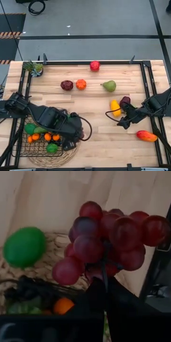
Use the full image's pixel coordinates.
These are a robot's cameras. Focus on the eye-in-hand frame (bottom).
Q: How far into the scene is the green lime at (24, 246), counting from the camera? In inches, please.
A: 10.6 in.
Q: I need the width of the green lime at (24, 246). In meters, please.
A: 0.082 m.
